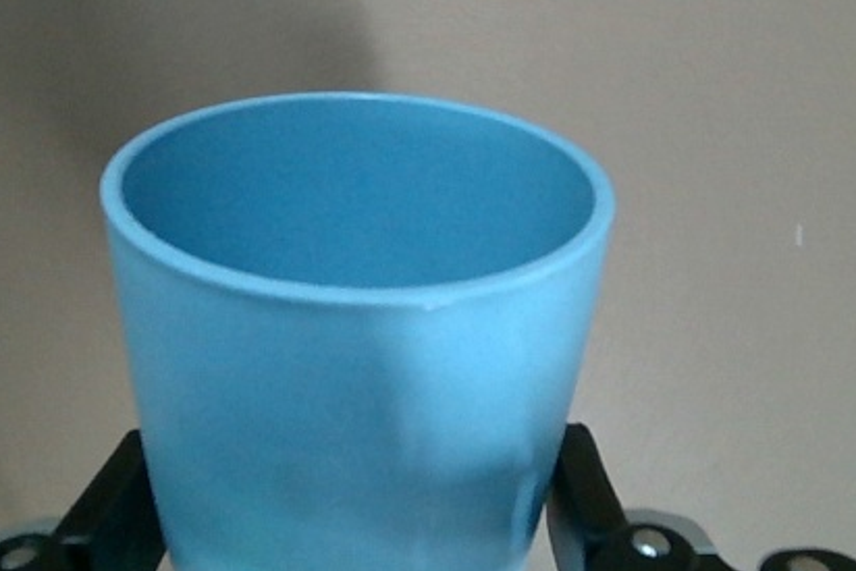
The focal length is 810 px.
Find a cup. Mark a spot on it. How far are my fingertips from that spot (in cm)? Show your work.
Where the fingertips would meet: pixel (359, 459), depth ≈ 16.4 cm
Cup: pixel (399, 449), depth ≈ 11.2 cm
Ahead = object depth - fingertip depth = 11.2 - 16.4 = -5.2 cm
Right of the fingertips ≈ 0.9 cm
Down from the fingertips ≈ -2.0 cm
Total distance = √(ahead² + right² + down²) = √((-5.2)² + 0.9² + (-2.0)²) = 5.6 cm
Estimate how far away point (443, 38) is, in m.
0.254
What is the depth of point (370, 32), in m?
0.252
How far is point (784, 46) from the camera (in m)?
0.263
